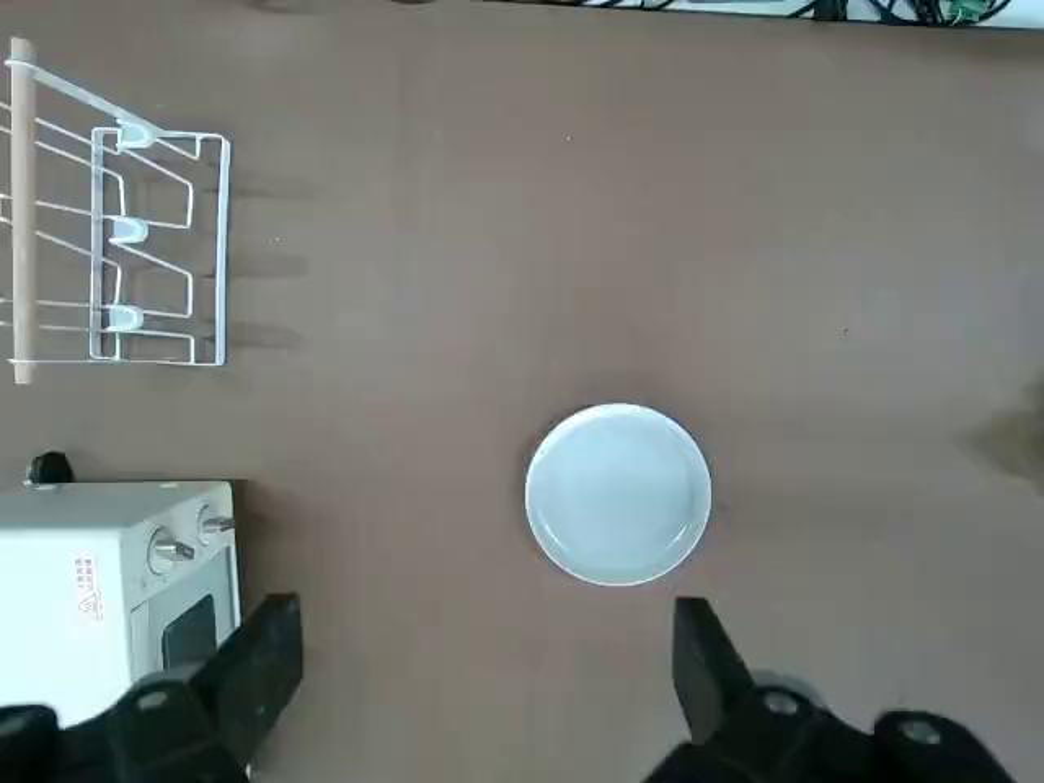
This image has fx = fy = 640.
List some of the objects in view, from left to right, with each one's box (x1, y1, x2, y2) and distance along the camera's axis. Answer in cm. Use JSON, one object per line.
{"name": "white wire dish rack", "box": [0, 39, 232, 383], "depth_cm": 49.1}
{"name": "white toaster oven", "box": [0, 481, 240, 726], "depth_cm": 46.0}
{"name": "white plate", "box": [525, 403, 711, 586], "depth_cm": 64.6}

